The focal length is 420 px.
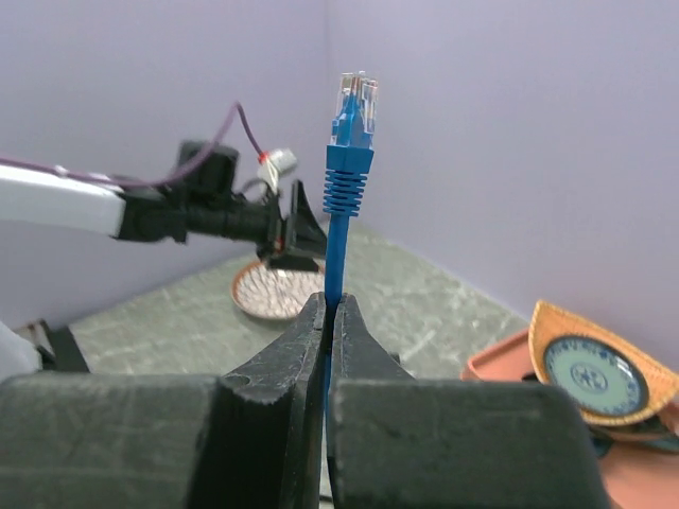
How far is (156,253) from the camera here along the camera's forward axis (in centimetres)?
89.5

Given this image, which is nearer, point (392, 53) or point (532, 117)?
point (532, 117)

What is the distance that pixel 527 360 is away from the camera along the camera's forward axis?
28.74 inches

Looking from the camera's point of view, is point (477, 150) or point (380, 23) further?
point (380, 23)

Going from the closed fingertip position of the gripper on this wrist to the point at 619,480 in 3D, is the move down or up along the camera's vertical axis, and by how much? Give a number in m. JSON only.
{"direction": "down", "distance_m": 0.289}

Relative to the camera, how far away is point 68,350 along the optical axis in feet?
2.446

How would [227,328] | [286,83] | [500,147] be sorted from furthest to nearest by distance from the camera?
[286,83] → [227,328] → [500,147]

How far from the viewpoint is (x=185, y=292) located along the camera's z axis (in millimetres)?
891

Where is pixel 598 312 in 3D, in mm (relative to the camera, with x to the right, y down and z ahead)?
(440, 105, 723)

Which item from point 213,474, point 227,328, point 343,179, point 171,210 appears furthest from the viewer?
point 227,328

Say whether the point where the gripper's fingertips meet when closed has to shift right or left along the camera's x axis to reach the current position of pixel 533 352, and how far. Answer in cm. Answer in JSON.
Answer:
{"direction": "right", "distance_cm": 29.6}

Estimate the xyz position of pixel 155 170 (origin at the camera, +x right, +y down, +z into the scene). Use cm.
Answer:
(-38.0, -16.2, 82.1)

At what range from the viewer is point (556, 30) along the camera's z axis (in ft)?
1.996

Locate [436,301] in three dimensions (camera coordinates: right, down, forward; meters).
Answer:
(0.188, 0.104, 0.882)

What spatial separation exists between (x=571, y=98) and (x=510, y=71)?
4.33 inches

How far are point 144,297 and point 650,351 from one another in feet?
3.103

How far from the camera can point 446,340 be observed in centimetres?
78.8

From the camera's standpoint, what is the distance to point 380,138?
0.963 metres

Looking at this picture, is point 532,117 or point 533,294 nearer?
point 532,117

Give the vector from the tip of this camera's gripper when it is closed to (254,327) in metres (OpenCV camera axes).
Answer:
(-0.175, 0.126, 0.657)

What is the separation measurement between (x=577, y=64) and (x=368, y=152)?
24.84 inches

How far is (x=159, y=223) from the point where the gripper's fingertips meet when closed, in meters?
0.408

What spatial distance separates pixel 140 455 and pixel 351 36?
101.0cm

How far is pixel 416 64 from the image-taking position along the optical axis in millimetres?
815

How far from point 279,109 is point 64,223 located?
61.8cm

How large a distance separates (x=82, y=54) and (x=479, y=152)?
696 mm

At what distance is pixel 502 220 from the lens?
0.802 meters
